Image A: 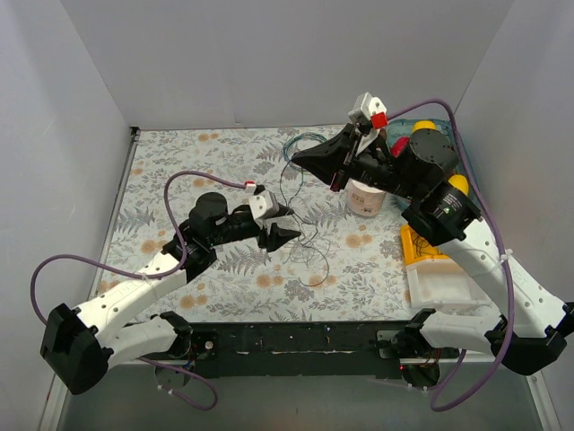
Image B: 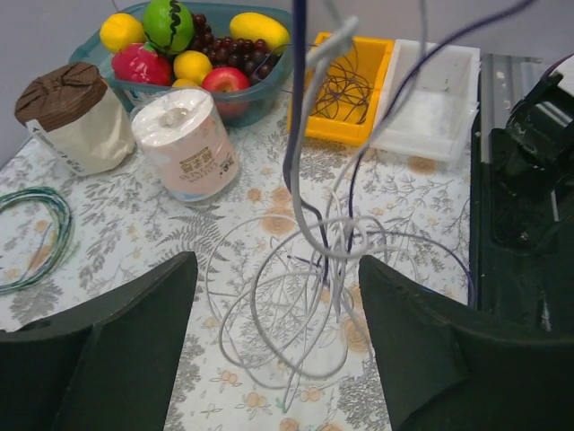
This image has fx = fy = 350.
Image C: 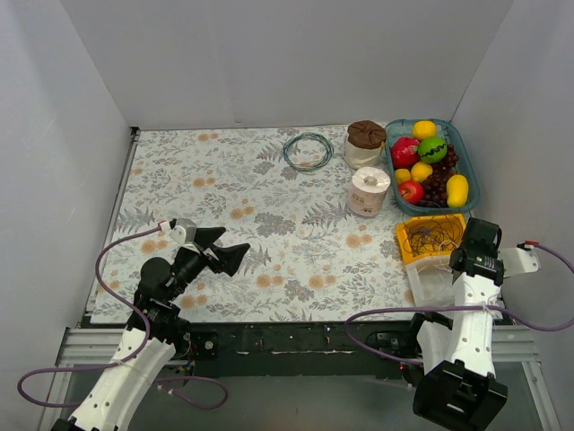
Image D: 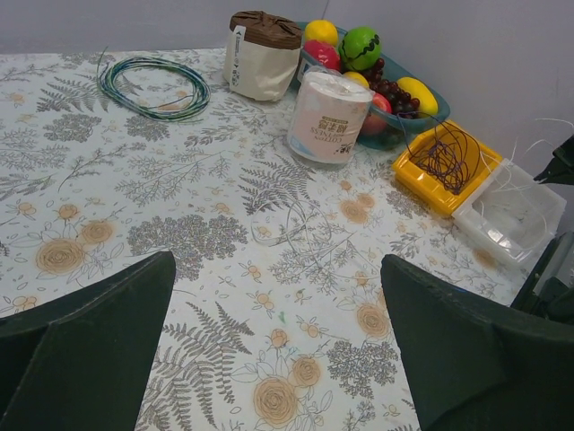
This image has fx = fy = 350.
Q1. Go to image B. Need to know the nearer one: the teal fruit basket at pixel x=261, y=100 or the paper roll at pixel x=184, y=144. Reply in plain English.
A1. The paper roll, it seems.

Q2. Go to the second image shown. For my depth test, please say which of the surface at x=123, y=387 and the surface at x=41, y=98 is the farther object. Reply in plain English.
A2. The surface at x=41, y=98 is deeper.

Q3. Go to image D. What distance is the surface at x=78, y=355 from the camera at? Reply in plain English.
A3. Maybe 3.2 inches.

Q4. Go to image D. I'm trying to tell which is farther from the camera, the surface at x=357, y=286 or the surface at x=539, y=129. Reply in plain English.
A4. I'd go with the surface at x=539, y=129.

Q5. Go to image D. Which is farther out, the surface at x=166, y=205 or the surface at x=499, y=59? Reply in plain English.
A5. I think the surface at x=499, y=59.

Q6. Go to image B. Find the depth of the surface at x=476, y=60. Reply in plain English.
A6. It's roughly 19.5 inches from the lens.

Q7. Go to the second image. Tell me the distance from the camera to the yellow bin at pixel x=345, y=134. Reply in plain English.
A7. Looks like 19.5 inches.

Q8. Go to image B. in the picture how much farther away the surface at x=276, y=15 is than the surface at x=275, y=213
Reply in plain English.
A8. I'd say 5.1 inches.

